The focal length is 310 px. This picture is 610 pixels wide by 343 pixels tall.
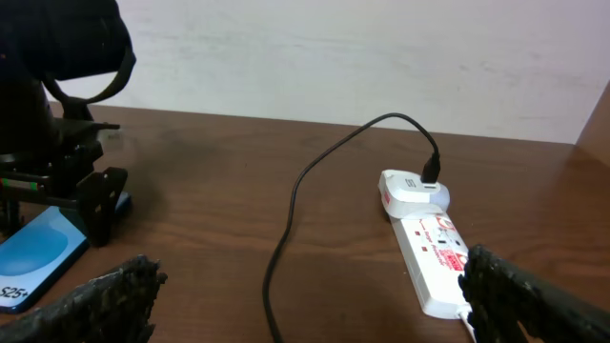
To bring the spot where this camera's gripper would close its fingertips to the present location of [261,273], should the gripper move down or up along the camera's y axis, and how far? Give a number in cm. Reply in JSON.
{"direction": "down", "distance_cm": 6.3}

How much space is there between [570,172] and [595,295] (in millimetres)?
278

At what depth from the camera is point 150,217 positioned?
1.135 ft

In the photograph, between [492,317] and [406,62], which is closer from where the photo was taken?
[492,317]

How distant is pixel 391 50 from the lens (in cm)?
52.8

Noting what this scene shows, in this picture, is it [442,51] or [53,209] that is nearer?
[53,209]

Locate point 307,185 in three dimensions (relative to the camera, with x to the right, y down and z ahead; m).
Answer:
(0.007, 0.021, 0.421)

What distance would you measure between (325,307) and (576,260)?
11.18 inches

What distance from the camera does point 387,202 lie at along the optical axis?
0.355m

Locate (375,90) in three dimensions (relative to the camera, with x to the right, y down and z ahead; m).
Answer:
(0.133, -0.146, 0.563)

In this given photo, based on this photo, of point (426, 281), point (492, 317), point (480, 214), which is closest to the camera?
point (492, 317)

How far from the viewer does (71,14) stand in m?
0.223

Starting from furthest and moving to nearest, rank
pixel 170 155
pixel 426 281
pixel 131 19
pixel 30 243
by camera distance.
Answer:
1. pixel 131 19
2. pixel 170 155
3. pixel 30 243
4. pixel 426 281

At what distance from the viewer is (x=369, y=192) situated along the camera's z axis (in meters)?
0.414

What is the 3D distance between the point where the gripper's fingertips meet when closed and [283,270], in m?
0.212

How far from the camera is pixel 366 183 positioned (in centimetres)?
43.1

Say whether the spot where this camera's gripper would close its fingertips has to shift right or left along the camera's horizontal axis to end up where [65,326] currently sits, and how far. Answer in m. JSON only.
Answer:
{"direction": "left", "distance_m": 0.048}

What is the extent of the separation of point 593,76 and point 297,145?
20.87 inches

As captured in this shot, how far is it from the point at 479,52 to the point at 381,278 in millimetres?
444

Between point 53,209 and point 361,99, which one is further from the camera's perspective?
point 361,99

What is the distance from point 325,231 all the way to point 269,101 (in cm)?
32.1

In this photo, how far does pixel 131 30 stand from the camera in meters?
0.529

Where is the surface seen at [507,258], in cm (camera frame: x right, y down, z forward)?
(21.9, 9.5, 32.7)

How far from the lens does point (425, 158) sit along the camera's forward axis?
0.505m

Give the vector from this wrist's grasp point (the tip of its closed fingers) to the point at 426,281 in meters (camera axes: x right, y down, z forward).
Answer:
(0.108, 0.062, 0.172)

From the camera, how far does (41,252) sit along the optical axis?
0.280 metres

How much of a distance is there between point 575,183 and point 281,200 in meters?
0.449
